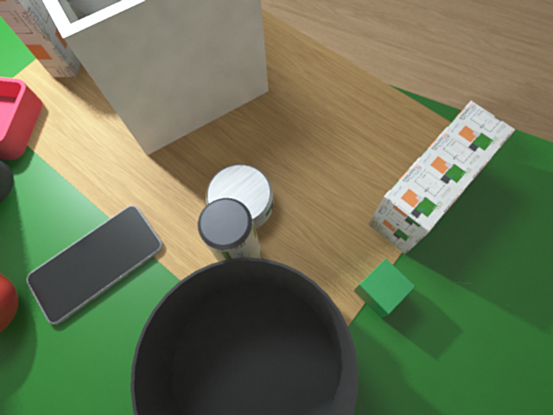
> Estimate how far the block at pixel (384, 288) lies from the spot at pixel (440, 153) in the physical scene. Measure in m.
0.161 m
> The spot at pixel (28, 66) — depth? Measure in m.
0.626 m
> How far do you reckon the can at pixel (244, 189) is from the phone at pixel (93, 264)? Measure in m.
0.210 m
